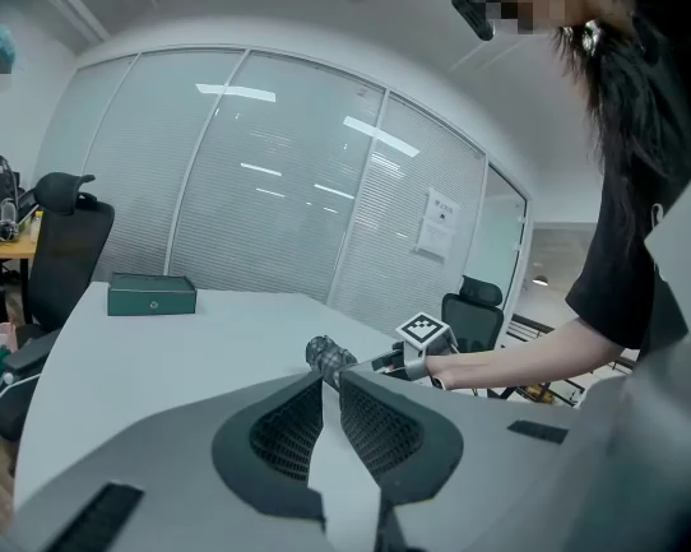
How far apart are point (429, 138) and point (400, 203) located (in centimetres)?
63.0

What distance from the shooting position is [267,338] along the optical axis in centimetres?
48.4

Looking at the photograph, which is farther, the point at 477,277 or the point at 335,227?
the point at 477,277

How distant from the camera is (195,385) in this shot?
23.8 centimetres

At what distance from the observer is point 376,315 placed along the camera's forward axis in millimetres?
1374

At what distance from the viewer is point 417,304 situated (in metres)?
1.460

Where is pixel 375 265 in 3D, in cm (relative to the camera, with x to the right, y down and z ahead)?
(20.5, -7.0, 130.9)

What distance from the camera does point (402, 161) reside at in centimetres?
124.3

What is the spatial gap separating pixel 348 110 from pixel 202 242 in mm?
1306

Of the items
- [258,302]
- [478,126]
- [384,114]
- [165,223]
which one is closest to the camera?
[258,302]

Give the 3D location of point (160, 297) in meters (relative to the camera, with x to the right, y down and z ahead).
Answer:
(-0.472, 0.056, 0.364)

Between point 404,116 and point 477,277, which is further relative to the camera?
point 477,277

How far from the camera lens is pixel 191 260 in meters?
0.971

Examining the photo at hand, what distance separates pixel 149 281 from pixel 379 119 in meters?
1.578

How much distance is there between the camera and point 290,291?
3.865ft

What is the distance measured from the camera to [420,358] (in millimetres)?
257

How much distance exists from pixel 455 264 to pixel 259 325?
155.1 centimetres

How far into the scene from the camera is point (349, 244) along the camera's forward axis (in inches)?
48.63

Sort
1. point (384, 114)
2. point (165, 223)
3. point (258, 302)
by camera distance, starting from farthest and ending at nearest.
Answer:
point (384, 114) → point (165, 223) → point (258, 302)

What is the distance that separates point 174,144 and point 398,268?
68.60 inches

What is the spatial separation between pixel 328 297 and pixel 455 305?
2.745ft

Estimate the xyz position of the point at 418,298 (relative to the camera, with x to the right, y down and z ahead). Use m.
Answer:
(0.571, 0.177, 1.455)

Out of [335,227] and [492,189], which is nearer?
[335,227]
